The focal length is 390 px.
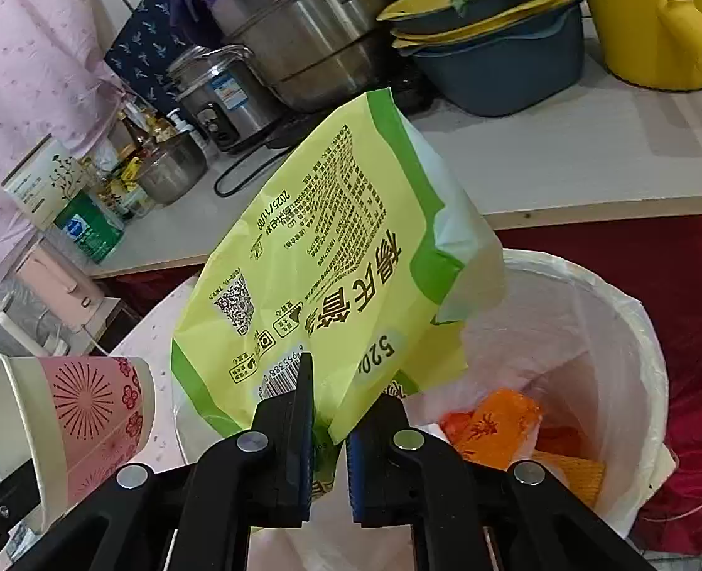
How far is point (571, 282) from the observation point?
0.224m

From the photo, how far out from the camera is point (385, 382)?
0.297 ft

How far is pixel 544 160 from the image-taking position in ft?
0.936

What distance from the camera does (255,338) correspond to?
0.476 feet

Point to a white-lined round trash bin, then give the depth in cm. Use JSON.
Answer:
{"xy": [623, 350], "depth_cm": 19.0}

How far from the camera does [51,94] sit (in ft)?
2.789

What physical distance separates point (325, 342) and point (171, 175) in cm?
84.4

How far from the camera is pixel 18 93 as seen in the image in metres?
0.766

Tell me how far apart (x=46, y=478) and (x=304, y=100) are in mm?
560

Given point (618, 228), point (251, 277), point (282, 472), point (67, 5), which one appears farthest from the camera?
point (67, 5)

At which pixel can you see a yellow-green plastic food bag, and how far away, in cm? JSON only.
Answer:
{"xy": [328, 262], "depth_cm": 12.1}

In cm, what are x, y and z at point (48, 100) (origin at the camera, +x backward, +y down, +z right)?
(-85.0, -58.0, -95.6)

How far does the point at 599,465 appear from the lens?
9.83 inches

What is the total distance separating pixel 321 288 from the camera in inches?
4.72

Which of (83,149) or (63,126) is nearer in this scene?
(63,126)

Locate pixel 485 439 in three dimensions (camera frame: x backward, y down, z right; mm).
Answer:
(-313, 137, 120)

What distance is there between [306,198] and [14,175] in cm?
104.7

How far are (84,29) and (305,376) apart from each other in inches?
57.34

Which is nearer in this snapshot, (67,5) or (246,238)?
(246,238)
